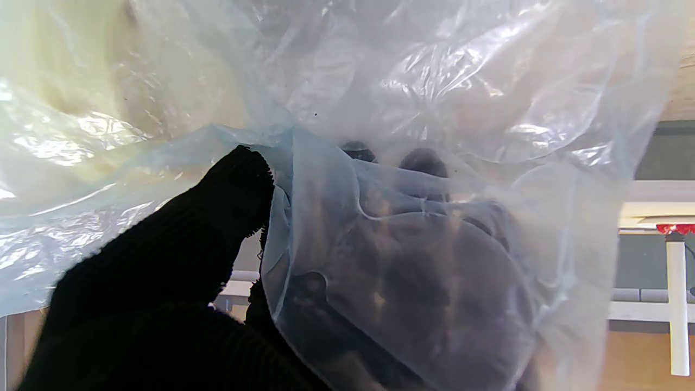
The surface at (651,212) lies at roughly 40.1 cm from the camera.
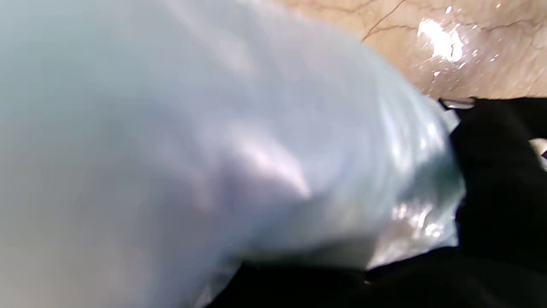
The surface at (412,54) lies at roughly 16.3 cm from the camera.
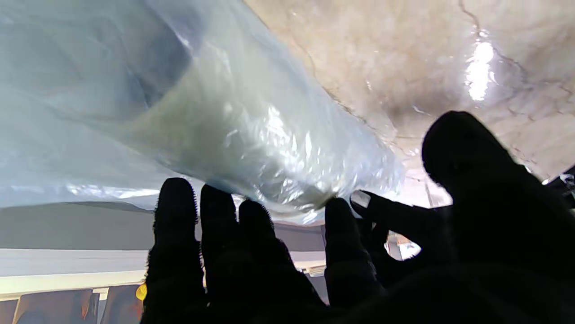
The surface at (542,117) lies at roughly 25.7 cm from the camera.
